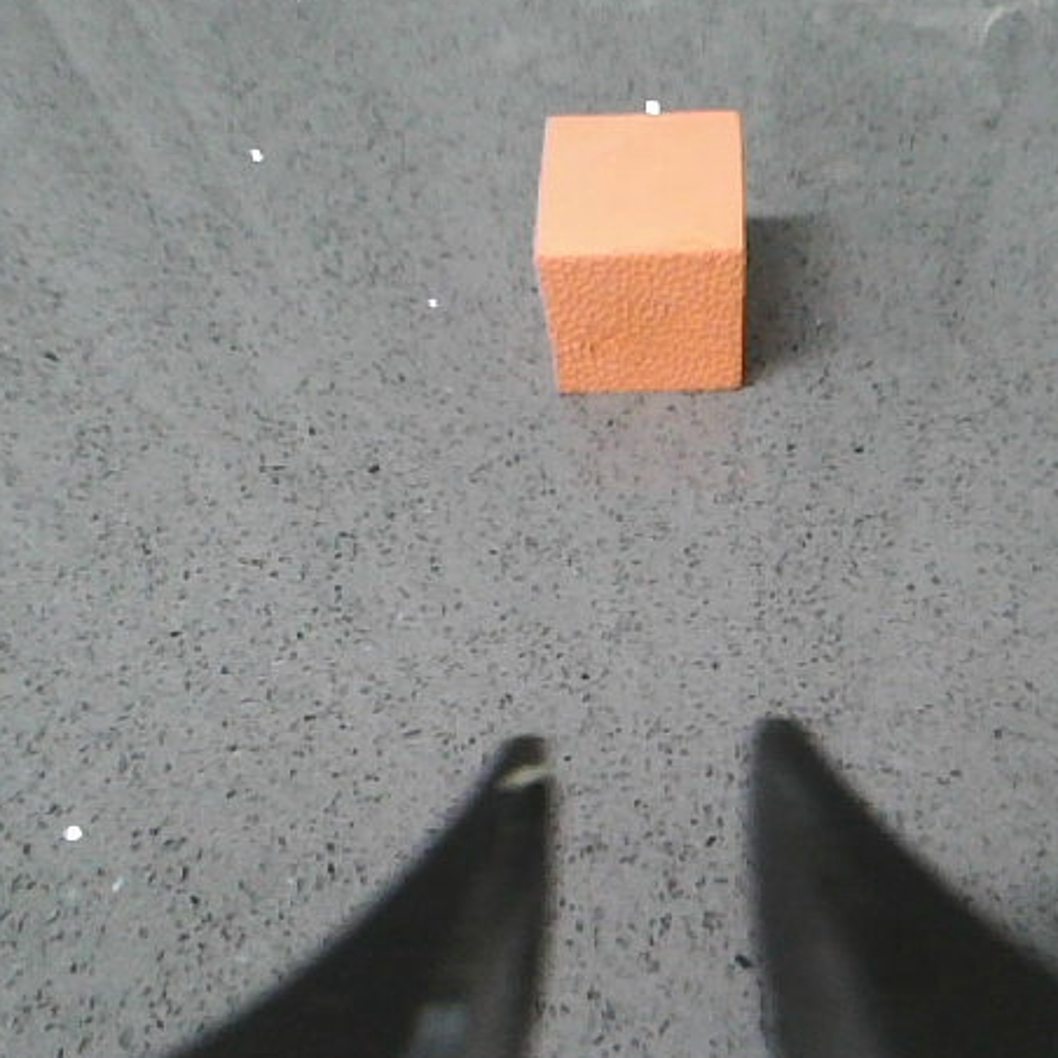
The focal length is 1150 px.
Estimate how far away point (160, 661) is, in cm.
31.8
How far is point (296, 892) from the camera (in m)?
0.281
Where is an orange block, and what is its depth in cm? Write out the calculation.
Location: (640, 256)
Endpoints: (638, 116), (643, 390)
Size in pixels = √((643 − 638)² + (390 − 116)²) = 274 px
Real size ≈ 8.2 cm
Depth = focal length × real size ÷ size in pixels = 1150 × 8.2 ÷ 274 = 34.4 cm
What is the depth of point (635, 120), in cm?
35.2
